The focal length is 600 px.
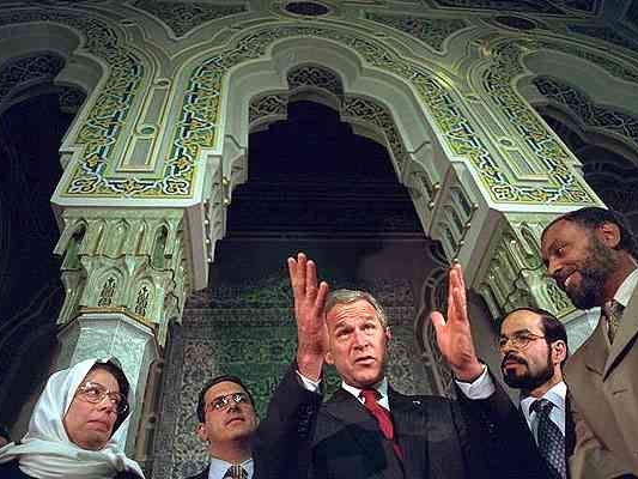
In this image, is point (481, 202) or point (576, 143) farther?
point (576, 143)

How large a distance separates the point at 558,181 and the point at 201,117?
173cm

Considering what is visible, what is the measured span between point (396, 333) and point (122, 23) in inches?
102

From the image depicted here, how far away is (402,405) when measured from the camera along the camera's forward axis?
3.90 ft

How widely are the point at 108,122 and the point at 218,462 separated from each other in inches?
75.6

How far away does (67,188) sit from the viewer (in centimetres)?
242

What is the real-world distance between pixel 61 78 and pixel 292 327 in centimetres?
198

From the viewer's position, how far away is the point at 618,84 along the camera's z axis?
3620mm

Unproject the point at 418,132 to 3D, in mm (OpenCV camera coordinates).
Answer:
(517, -558, 3105)

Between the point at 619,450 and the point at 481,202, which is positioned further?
the point at 481,202

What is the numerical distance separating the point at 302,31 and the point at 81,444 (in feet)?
9.92

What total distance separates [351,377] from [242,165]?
202cm

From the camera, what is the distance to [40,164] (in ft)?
15.0

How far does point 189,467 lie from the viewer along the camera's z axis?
10.2 ft

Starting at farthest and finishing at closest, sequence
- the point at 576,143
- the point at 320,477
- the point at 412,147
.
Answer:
the point at 576,143 → the point at 412,147 → the point at 320,477

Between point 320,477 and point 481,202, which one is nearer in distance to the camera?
point 320,477

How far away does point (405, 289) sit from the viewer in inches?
164

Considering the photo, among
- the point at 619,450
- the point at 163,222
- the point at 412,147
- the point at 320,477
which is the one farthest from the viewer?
the point at 412,147

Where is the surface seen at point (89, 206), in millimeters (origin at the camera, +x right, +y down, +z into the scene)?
(-890, -128, 2340)

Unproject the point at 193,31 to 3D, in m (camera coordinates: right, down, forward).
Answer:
(-0.77, -1.28, 3.71)

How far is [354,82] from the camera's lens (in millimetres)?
3479

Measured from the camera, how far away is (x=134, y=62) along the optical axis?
11.1 ft

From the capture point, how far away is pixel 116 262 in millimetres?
2164
